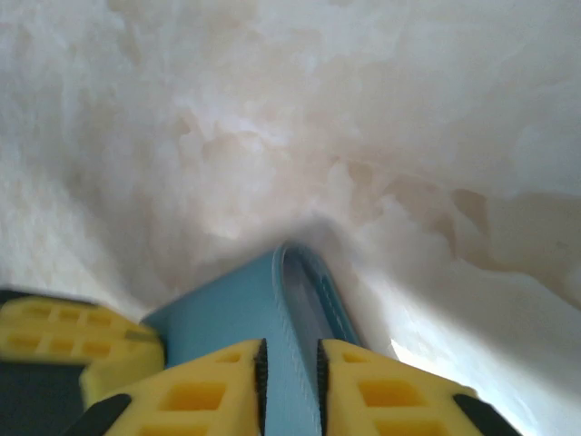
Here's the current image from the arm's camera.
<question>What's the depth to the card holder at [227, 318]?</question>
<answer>13.6 cm</answer>
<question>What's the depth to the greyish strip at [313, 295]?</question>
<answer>12.8 cm</answer>
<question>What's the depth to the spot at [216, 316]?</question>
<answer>14.0 cm</answer>
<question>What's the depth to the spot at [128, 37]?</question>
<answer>19.4 cm</answer>
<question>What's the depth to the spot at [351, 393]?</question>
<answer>6.4 cm</answer>
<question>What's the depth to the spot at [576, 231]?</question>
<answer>9.1 cm</answer>
